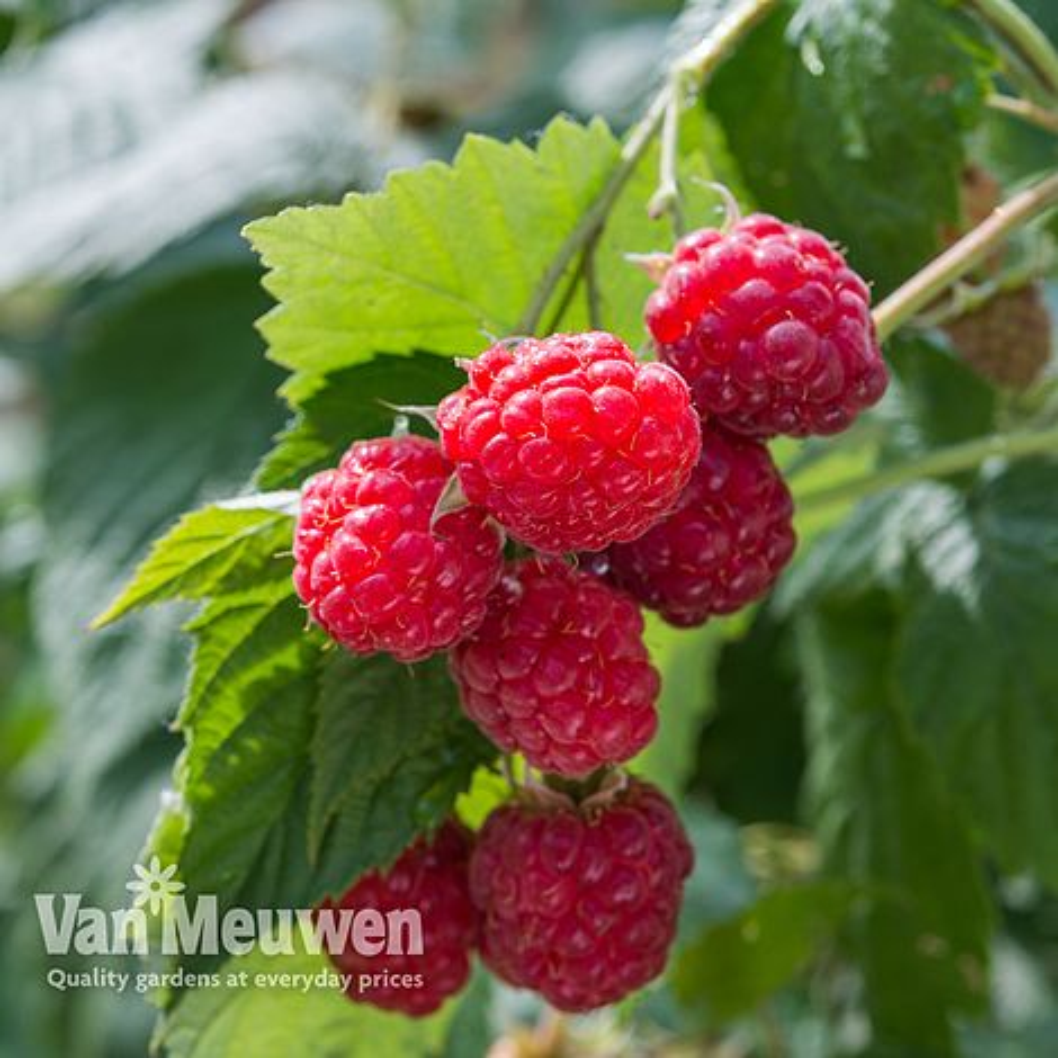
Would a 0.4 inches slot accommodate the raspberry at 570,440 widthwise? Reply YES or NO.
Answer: NO.
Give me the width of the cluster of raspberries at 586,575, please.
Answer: Around 1.5 inches across.
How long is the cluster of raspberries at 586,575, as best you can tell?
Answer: Around 2.8 inches long.
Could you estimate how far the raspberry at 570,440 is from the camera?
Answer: 9.5 inches.
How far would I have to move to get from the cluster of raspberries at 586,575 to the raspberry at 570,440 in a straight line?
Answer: It's about 0.8 inches.
